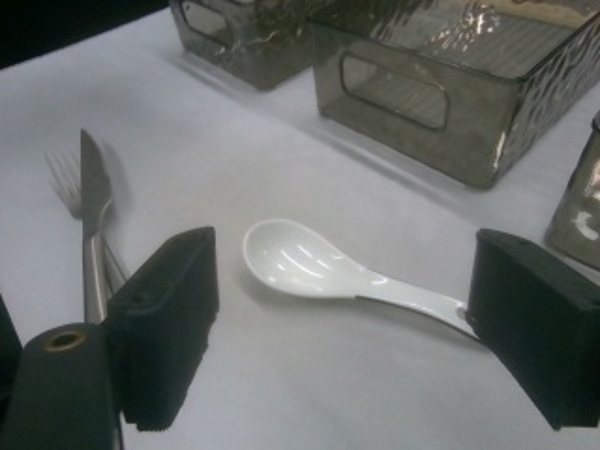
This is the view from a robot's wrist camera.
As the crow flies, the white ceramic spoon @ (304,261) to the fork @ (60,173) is 22.3 centimetres.
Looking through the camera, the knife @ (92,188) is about 27.8 centimetres away.
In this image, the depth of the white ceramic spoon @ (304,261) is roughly 22.1 centimetres.
